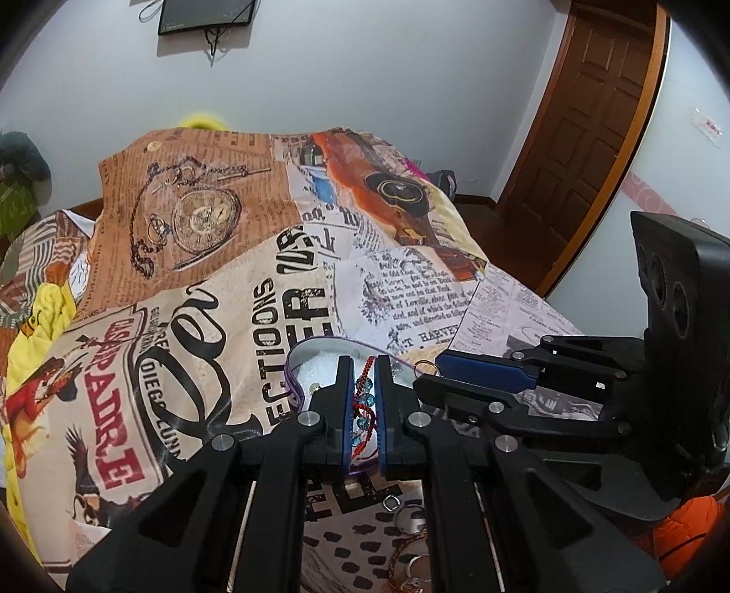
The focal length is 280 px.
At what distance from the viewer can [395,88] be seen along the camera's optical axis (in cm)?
116.2

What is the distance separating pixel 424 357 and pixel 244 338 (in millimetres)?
154

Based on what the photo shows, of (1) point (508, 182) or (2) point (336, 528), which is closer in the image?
(2) point (336, 528)

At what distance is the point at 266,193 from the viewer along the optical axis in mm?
422

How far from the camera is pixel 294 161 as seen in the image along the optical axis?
609 mm

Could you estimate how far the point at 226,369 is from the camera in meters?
0.193

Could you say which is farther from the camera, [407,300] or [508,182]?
[508,182]

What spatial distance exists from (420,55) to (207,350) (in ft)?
5.168

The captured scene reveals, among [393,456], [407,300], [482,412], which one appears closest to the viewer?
[393,456]

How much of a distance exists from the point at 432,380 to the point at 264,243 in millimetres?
280

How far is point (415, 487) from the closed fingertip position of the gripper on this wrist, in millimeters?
99

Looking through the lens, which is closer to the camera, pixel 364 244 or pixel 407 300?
pixel 407 300

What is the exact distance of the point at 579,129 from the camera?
117.4cm

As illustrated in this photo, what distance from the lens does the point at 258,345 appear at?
0.205 meters

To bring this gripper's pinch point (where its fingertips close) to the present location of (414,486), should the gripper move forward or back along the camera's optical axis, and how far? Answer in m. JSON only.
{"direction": "forward", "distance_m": 0.020}

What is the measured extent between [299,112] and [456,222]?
980mm

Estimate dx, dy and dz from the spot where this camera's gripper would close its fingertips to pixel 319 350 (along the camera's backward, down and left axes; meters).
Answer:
(-0.068, 0.006, 0.034)

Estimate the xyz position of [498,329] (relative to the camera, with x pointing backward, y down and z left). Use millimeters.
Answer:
(-275, 38, -142)

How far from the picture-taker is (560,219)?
1.512 meters

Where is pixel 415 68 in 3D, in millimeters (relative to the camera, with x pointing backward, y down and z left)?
(-1091, -1172, -257)

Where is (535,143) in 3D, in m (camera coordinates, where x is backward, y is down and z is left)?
(-1.522, -1.076, -1.214)

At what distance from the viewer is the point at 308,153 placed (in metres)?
0.628

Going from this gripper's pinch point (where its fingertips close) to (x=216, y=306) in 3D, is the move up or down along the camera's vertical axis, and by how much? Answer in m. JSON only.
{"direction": "up", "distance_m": 0.022}

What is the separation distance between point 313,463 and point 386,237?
0.383 meters

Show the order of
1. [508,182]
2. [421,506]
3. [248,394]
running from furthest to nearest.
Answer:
[508,182] > [248,394] > [421,506]

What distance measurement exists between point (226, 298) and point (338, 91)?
4.186ft

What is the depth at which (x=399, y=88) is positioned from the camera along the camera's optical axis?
46.00 inches
